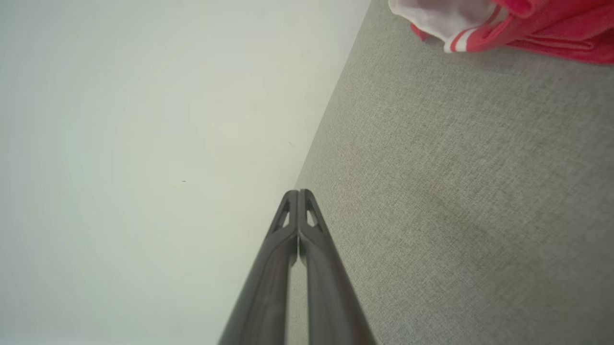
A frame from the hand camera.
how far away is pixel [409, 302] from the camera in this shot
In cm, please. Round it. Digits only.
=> 17
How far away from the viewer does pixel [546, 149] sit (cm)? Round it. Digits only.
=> 11
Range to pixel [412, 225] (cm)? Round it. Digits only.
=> 18
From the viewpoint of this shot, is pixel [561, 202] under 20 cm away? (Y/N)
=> Y
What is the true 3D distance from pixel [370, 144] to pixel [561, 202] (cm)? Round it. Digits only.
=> 17
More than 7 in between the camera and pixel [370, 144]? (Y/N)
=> Y
